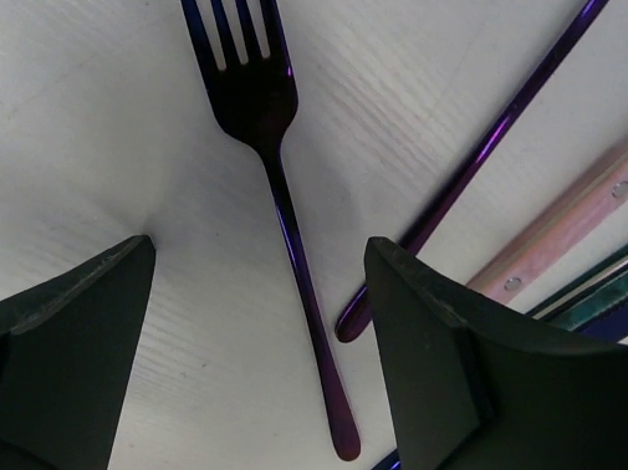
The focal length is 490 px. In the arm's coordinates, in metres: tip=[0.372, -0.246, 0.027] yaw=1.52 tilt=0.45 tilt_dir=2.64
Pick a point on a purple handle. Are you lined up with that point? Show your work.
Purple handle: pixel (517, 110)
Where the gripper would land: (255, 236)
Error right in the image ≈ 0.079 m
Error up in the image ≈ 0.038 m
Image right, in the arm's axes = (cos(yaw), sin(yaw)) = (cos(1.52), sin(1.52)) = (0.051, 0.999)
Image up, in the arm's axes = (-sin(yaw), cos(yaw)) = (-0.999, 0.051)
Move = error right × image right + error up × image up = 0.079 × (0.051, 0.999) + 0.038 × (-0.999, 0.051) = (-0.034, 0.081) m
Target = tip + move = (0.372, -0.246) + (-0.034, 0.081) = (0.338, -0.165) m
Distance to move = √((-0.034)² + 0.081²) = 0.088 m
Lined up (within 0.02 m)? 0.088 ≥ 0.02, so no
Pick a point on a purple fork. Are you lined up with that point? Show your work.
Purple fork: pixel (256, 110)
Where the gripper would land: (255, 236)
Error right in the image ≈ 0.000 m
Error up in the image ≈ 0.042 m
Image right, in the arm's axes = (cos(yaw), sin(yaw)) = (cos(1.52), sin(1.52)) = (0.051, 0.999)
Image up, in the arm's axes = (-sin(yaw), cos(yaw)) = (-0.999, 0.051)
Move = error right × image right + error up × image up = 0.000 × (0.051, 0.999) + 0.042 × (-0.999, 0.051) = (-0.042, 0.002) m
Target = tip + move = (0.372, -0.246) + (-0.042, 0.002) = (0.330, -0.244) m
Distance to move = √((-0.042)² + 0.002²) = 0.042 m
Lined up (within 0.02 m)? 0.042 ≥ 0.02, so no
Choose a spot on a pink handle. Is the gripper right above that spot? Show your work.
Pink handle: pixel (580, 219)
Where the gripper would land: (255, 236)
Error right in the image ≈ 0.105 m
Error up in the image ≈ 0.002 m
Image right, in the arm's axes = (cos(yaw), sin(yaw)) = (cos(1.52), sin(1.52)) = (0.051, 0.999)
Image up, in the arm's axes = (-sin(yaw), cos(yaw)) = (-0.999, 0.051)
Move = error right × image right + error up × image up = 0.105 × (0.051, 0.999) + 0.002 × (-0.999, 0.051) = (0.003, 0.105) m
Target = tip + move = (0.372, -0.246) + (0.003, 0.105) = (0.375, -0.141) m
Distance to move = √(0.003² + 0.105²) = 0.105 m
Lined up (within 0.02 m)? 0.105 ≥ 0.02, so no
